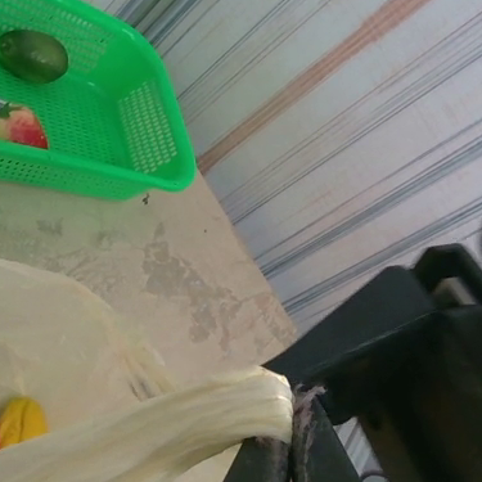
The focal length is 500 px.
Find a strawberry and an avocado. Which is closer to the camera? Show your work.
Strawberry: at (13, 122), depth ≈ 51.1 cm
Avocado: at (34, 55), depth ≈ 58.4 cm
Depths: 51.1 < 58.4
Closer to the camera: strawberry
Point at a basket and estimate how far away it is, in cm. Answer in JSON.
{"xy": [111, 113], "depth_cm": 71.3}
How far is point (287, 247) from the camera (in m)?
0.87
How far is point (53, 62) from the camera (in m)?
0.60
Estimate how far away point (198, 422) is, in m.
0.09
